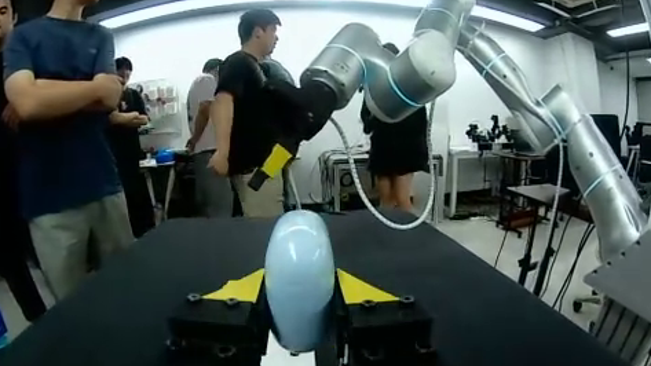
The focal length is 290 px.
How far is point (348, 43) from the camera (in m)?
0.495
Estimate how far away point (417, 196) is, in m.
3.007
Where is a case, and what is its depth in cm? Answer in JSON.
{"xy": [299, 285], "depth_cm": 9.1}
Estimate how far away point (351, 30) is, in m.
0.515
